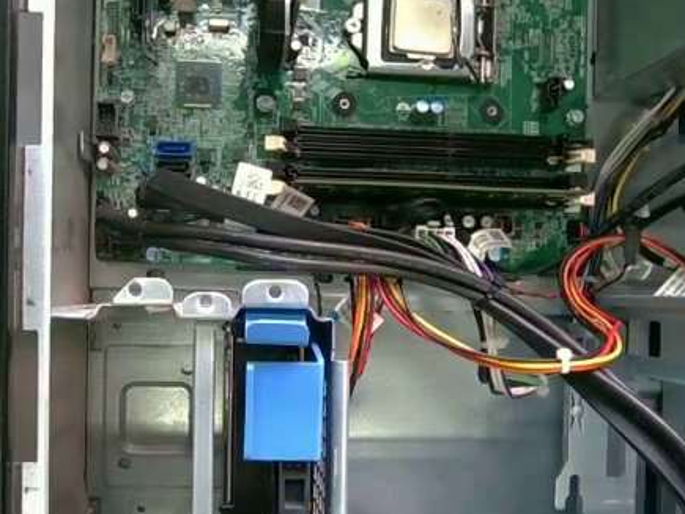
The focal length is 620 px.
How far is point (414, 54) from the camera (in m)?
0.30
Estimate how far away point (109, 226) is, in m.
0.28
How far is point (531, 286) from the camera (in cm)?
31.9
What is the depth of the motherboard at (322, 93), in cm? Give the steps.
Real size ≈ 24.7 cm
Edges: (96, 93), (586, 93)
Apparent size = 586 - 96 = 490 px
Distance = focal length * real size / apparent size = 620 * 24.7 / 490 = 31.3 cm
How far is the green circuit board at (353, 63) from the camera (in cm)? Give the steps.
Real size ≈ 24.6 cm
Edges: (98, 63), (586, 63)
Apparent size = 586 - 98 = 488 px
Distance = focal length * real size / apparent size = 620 * 24.6 / 488 = 31.3 cm
